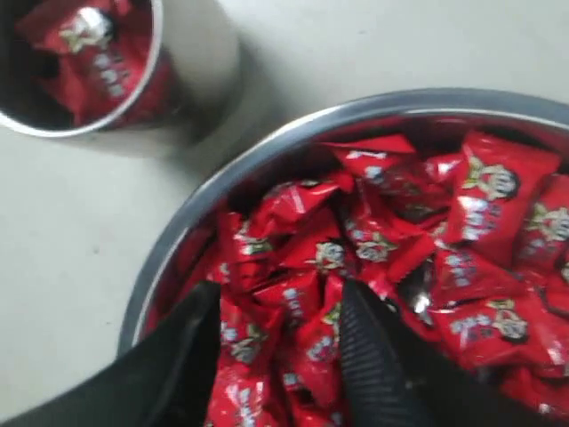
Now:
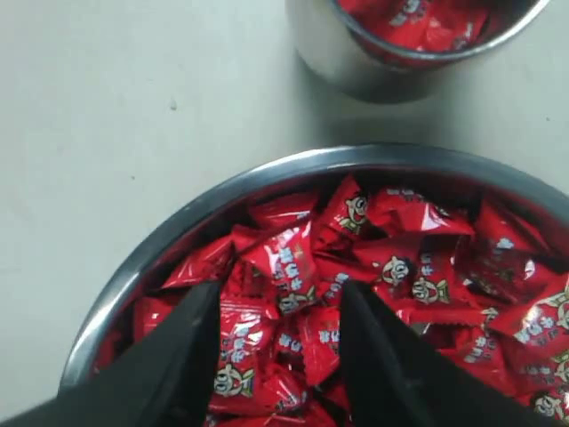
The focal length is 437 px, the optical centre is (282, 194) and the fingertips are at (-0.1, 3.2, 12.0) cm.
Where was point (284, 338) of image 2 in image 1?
[287, 378]
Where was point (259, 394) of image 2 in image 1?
out of view
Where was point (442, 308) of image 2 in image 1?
[400, 254]
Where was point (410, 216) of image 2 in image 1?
[285, 208]
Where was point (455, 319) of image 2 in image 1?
[418, 256]
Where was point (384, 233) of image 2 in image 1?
[287, 233]
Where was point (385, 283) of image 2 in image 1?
[331, 270]
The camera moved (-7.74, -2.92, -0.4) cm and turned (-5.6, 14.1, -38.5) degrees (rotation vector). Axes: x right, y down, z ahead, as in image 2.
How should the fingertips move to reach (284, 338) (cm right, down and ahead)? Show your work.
Match in image 1: (287, 378)
Lens distortion: small
Without the rotation = (287, 378) rotated by (5.6, -14.1, 38.5) degrees = (80, 269)
Parallax in x = 80 - 284 = -204 px
Pixels from centre = 80 - 282 = -202 px
Depth = (focal length × move right - pixels from centre × move ahead) / parallax = (437 × (-7.74) - (-202) × (-0.4)) / (-204) = (-3382.38 - 80.8) / (-204) = -3463.18 / (-204) = 17.0 cm
Right of the camera = (x - centre x) × depth / focal length = (284 - 282) × 17.0 / 437 = 0.1 cm
Down from the camera = (y - centre y) × depth / focal length = (338 - 194) × 17.0 / 437 = 5.6 cm
Offset = (right, down, depth) - fingertips = (0.1, 5.6, 17.0) - (-0.1, 3.2, 12.0) = (0.2, 2.4, 5.0) cm
Between the fingers? no
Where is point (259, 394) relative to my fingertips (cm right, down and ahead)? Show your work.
Match in image 1: out of view, so can't triangulate
Estimated depth ≈ 16.1 cm
Right of the camera = (x - centre x) × depth / focal length = (259 - 282) × 16.1 / 437 = -0.8 cm
Down from the camera = (y - centre y) × depth / focal length = (394 - 194) × 16.1 / 437 = 7.4 cm
Offset = (right, down, depth) - fingertips = (-0.8, 7.4, 16.1) - (-0.1, 3.2, 12.0) = (-0.7, 4.2, 4.1) cm
Between the fingers? no
